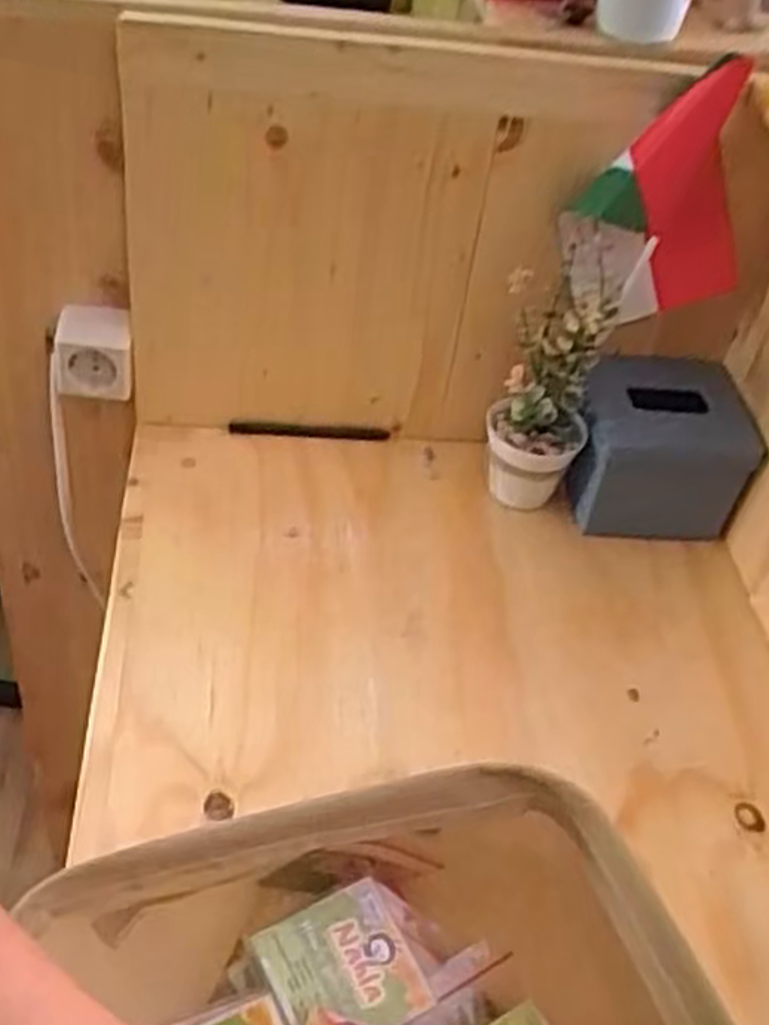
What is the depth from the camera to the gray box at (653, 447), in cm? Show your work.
Edges: (577, 455), (765, 455)
Physical size across the line of sight ≈ 15.1 cm
Size in the image = 765 - 577 = 188 px
Focal length ≈ 1040 px
Depth = focal length × physical size / size in the image = 1040 × 15.1 / 188 = 83.5 cm
